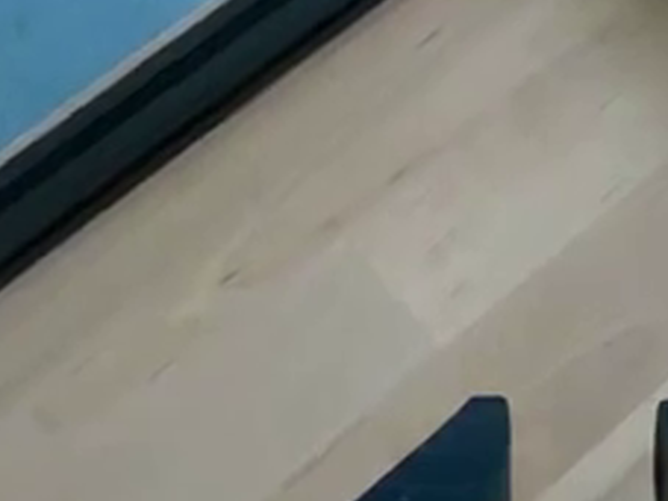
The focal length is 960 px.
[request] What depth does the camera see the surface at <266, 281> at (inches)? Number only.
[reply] 10.9
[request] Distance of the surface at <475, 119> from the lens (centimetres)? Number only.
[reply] 28.5
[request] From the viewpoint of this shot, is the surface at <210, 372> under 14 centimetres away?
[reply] No.
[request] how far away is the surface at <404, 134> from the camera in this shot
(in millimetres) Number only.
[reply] 286
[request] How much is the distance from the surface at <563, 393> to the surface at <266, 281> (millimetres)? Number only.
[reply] 90
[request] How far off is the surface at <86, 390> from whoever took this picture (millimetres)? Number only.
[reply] 275
